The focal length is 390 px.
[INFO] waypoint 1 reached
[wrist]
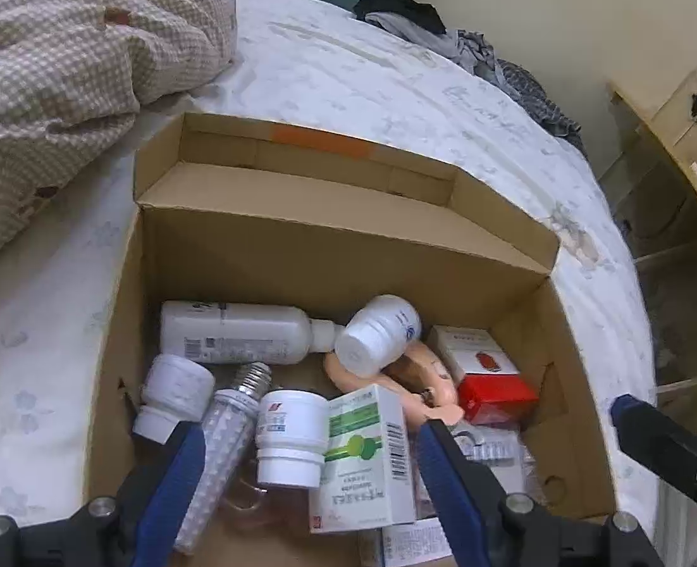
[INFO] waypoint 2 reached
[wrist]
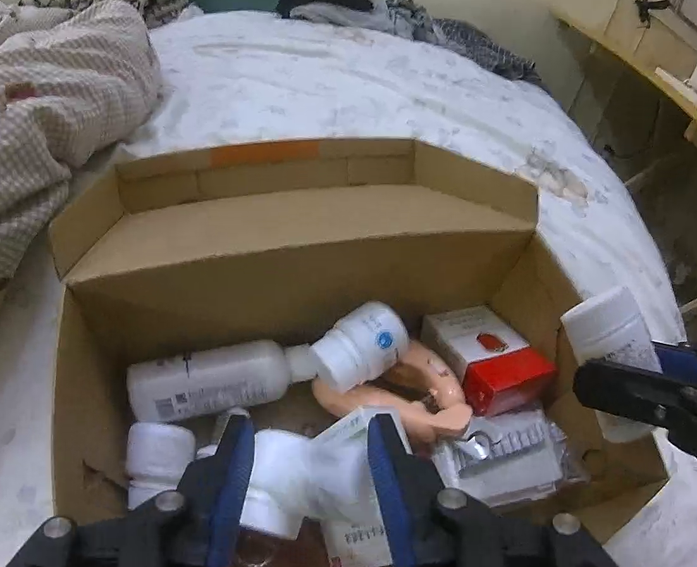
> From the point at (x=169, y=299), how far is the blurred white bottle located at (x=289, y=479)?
Around 10.7 cm.
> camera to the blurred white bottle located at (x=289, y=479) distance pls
Around 15.9 cm.
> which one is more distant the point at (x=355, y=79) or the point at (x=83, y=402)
The point at (x=355, y=79).
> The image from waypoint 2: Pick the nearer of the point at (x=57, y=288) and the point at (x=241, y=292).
The point at (x=241, y=292).
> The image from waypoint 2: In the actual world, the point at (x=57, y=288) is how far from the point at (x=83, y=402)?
Around 16.8 cm.
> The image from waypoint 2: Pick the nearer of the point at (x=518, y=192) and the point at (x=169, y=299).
The point at (x=169, y=299).
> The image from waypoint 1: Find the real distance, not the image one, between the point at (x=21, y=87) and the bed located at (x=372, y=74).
Around 56.6 cm.
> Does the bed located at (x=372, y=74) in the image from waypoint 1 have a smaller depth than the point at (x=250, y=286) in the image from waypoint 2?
No.
